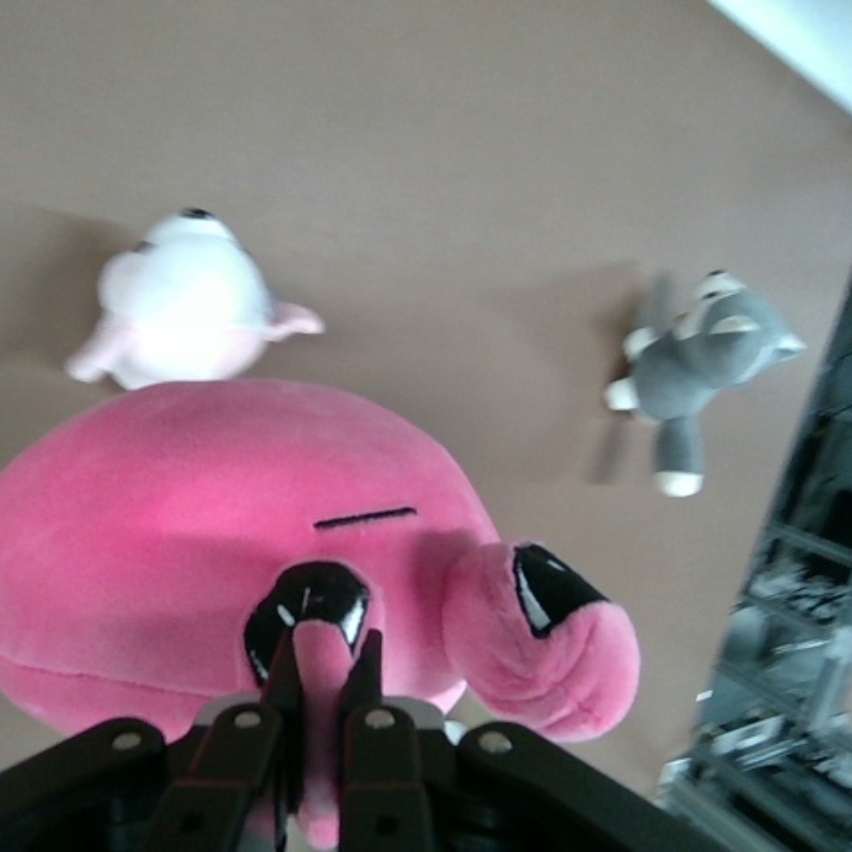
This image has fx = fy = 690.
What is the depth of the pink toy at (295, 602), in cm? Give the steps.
Real size ~ 17.1 cm
Endpoints: (3, 471), (594, 736)
Size in pixels = sqrt((594 - 3)**2 + (736 - 471)**2) = 648 px
Depth = focal length * real size / size in pixels = 690 * 17.1 / 648 = 18.2 cm
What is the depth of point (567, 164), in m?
0.749
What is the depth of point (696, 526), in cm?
108.9
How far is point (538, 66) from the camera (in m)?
0.695
